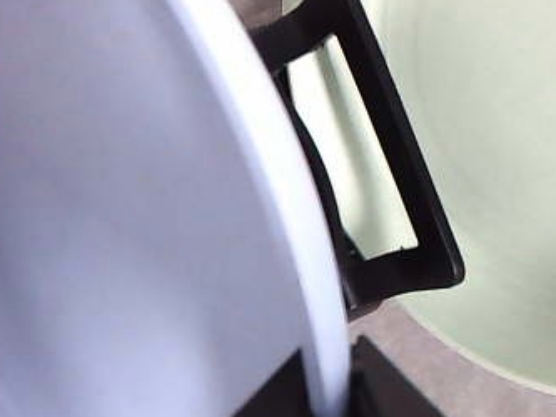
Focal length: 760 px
What distance separates the blue plate @ x=42, y=211 from the camera in cm?
Answer: 17.5
Guess how far the spot at pixel x=162, y=281 is from the lens. I need it in cm.
Answer: 15.9
The spot at pixel x=107, y=17 nearer to the lens than the spot at pixel x=27, y=329? True or false?
Answer: True.
What is the depth value of the spot at pixel x=124, y=334 in cm?
Answer: 17.1
Find out if the spot at pixel x=540, y=237 is farther than 20cm from the camera
True or false?
Answer: True.
Q: distance between the blue plate @ x=42, y=211 and the spot at pixel x=107, y=17 in cm?
Answer: 5.3
Work out how far the spot at pixel x=279, y=35 is from the spot at pixel x=540, y=237. I need it in cm.
Answer: 11.3
distance from camera to the spot at pixel x=279, y=35 in cm?
Answer: 26.5
